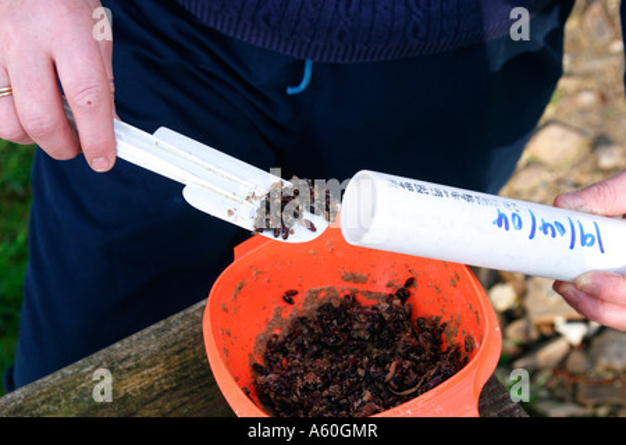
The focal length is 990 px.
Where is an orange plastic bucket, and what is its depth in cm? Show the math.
Pixel: (331, 267)
Edges: (209, 301), (498, 328)
Size in pixels = √((498 - 209)² + (328 - 301)²) = 290 px
Actual size ≈ 20.0 cm
Depth = focal length × actual size / size in pixels = 990 × 20.0 / 290 = 68.3 cm
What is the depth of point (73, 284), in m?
0.79
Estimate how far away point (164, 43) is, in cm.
72.3
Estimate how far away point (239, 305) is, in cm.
68.7
